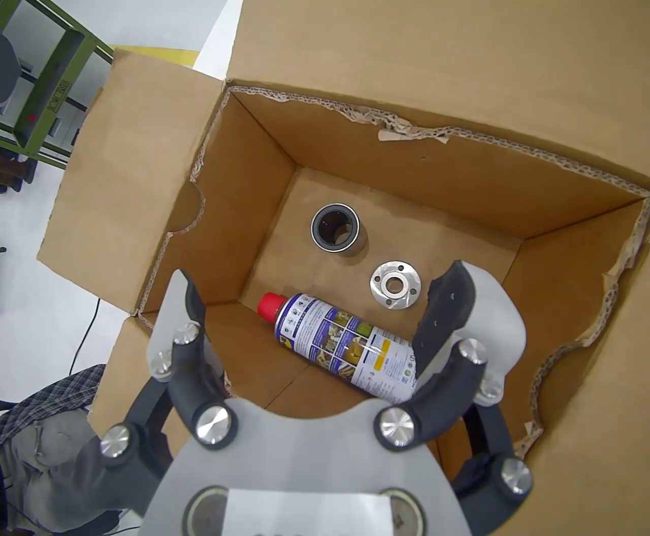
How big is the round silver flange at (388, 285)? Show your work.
Real span ≈ 5.9 cm
Endpoints: (369, 285), (421, 285)
Span in pixels = 421 - 369 = 52 px
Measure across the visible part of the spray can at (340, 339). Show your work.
Real span ≈ 6.2 cm
Endpoints: (326, 369), (352, 315)
Span in pixels = √((352 - 326)² + (369 - 315)²) = 60 px
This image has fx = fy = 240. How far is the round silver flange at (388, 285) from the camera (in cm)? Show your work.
Depth = focal length × real span / span in pixels = 240 × 5.9 / 52 = 27.2 cm
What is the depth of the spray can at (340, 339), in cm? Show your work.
Depth = focal length × real span / span in pixels = 240 × 6.2 / 60 = 24.8 cm
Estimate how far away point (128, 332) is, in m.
0.208
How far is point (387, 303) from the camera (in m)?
0.285
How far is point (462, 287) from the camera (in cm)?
8.6
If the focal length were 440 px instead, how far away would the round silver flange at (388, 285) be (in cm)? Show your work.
Depth = focal length × real span / span in pixels = 440 × 5.9 / 52 = 49.9 cm
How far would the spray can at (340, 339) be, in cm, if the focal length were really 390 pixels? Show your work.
Depth = focal length × real span / span in pixels = 390 × 6.2 / 60 = 40.3 cm
